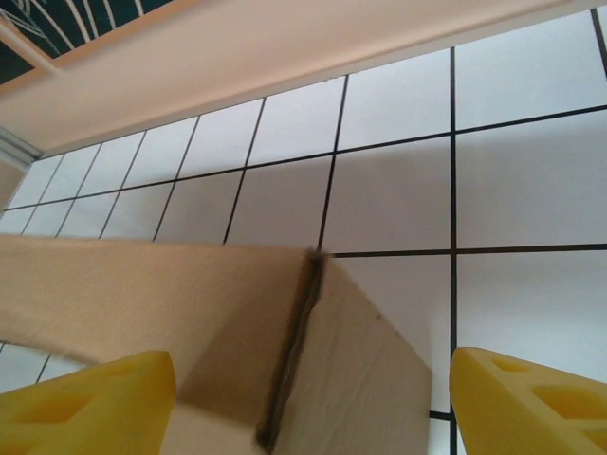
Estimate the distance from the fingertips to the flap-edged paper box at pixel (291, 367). 0.7 centimeters.
